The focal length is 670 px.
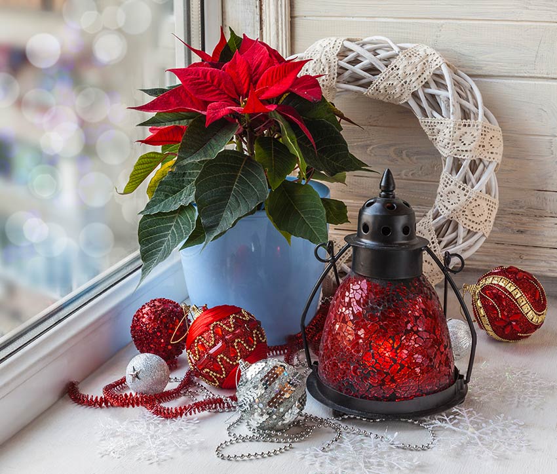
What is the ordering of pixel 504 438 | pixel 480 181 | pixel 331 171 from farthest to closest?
pixel 480 181
pixel 331 171
pixel 504 438

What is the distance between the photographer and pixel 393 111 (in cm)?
117

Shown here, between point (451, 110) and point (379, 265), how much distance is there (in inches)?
15.6

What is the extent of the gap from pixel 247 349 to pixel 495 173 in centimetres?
59

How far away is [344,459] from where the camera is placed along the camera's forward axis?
69 centimetres

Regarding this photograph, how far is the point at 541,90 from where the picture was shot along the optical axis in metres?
1.12

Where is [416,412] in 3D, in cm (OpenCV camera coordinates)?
(15, 19, 73)

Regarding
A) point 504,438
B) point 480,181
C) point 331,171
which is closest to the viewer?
point 504,438

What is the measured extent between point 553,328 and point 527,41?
1.54ft

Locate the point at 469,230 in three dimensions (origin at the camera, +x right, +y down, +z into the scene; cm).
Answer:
(31, -1, 108)

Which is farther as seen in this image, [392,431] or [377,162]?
[377,162]

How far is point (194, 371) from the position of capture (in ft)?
2.75

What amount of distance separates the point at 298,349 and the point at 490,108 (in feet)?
1.76

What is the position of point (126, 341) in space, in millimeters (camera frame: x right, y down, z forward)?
(-223, 154, 988)

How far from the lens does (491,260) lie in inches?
47.3

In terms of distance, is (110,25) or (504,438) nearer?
(504,438)

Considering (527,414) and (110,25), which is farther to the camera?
(110,25)

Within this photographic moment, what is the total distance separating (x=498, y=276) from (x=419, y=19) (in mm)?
466

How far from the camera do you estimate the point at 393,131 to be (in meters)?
1.18

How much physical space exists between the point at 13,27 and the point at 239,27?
0.54 metres

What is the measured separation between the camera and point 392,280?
0.73 metres

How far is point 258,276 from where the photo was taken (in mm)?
915

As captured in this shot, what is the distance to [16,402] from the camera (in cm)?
75
